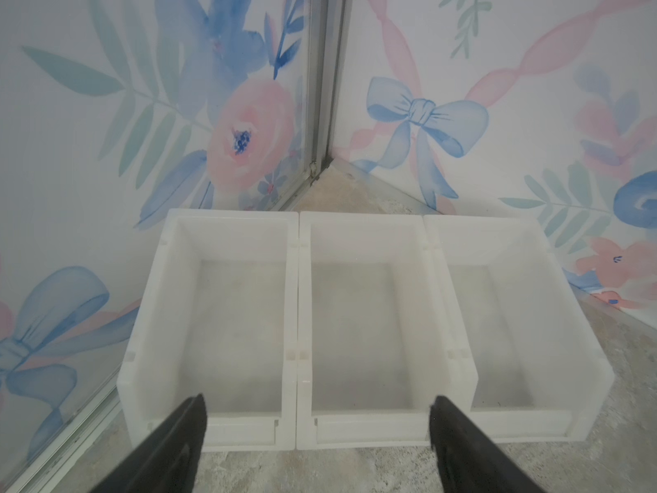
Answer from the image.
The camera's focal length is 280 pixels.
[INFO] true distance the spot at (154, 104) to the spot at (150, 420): 21.8 cm
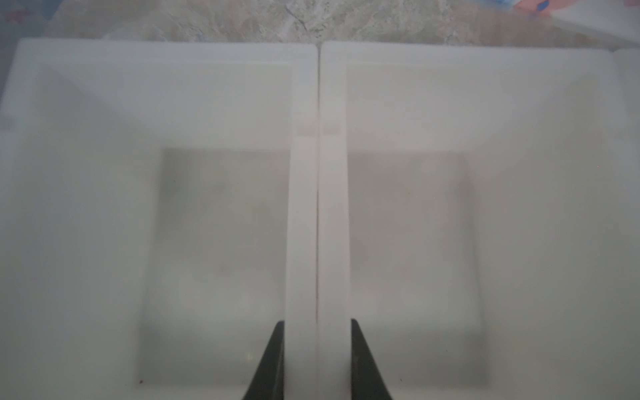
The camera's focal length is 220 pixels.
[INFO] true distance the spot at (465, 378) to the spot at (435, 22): 25.1 cm
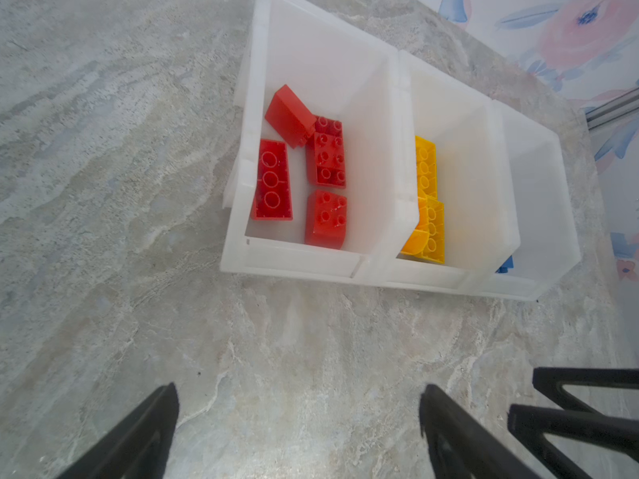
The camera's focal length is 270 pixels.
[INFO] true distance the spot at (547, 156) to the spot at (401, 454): 33.1 cm
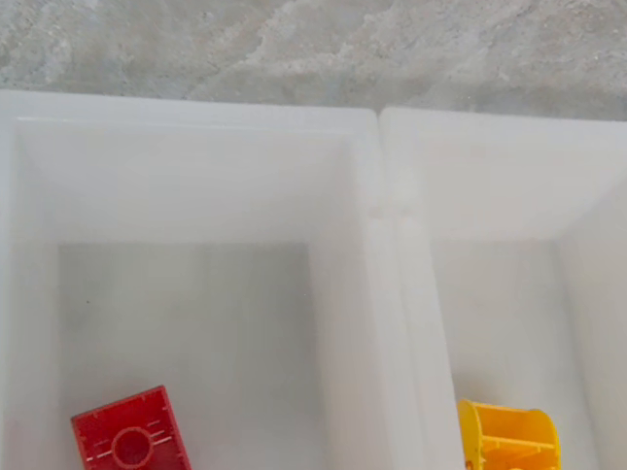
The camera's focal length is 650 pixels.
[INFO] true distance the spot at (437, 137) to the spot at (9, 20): 19.9 cm
